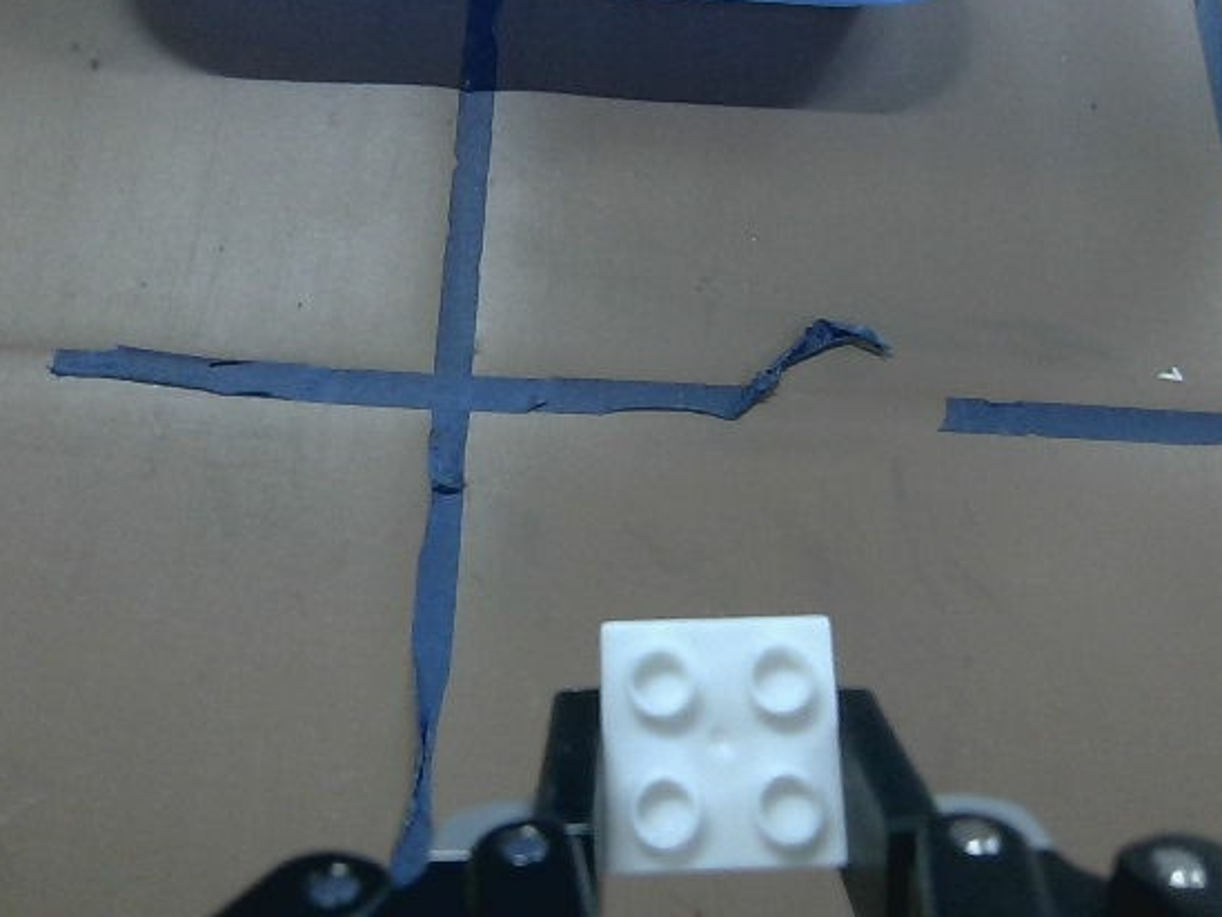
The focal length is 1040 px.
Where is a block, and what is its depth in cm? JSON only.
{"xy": [720, 751], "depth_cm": 13.9}
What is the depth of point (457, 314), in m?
0.283
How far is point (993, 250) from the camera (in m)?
0.306
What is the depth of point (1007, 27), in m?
0.336
